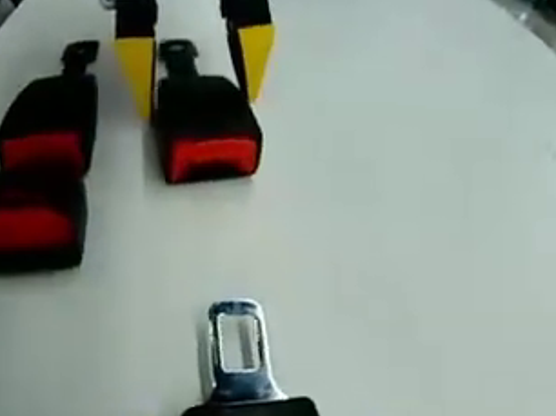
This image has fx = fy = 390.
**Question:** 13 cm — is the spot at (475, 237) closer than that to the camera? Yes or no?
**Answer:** no

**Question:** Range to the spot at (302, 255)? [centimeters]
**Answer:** roughly 19.3 cm

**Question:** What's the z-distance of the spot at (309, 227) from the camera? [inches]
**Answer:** roughly 8.1 in

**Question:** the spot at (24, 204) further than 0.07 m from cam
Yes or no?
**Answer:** yes

